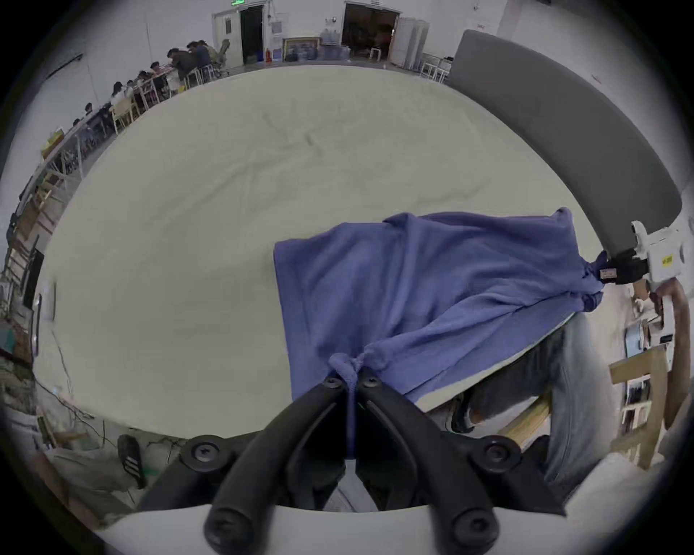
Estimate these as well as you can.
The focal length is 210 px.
I need the actual distance from the point at <505, 198> to the point at <262, 112>, not the on-screen one. Use centimeters. Answer in JSON.

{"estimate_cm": 56.6}

If I'm looking through this camera, how far away is the point at <444, 178> in centimeters? Answer in JSON.

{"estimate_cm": 29.5}

Along the viewing direction, how far away is the point at <505, 198> in centimeters? Answer in JSON.

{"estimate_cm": 31.0}

The point at <346, 191> further away than the point at <191, 360>? Answer in JSON.

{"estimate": true}

Going by depth from the camera, is the point at <262, 112> the nearer one relative to the point at <413, 170>? Answer in JSON.

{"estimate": false}

At what distance from the camera does the point at <189, 405> appear in centimeters? Answer in JSON.

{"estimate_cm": 16.1}

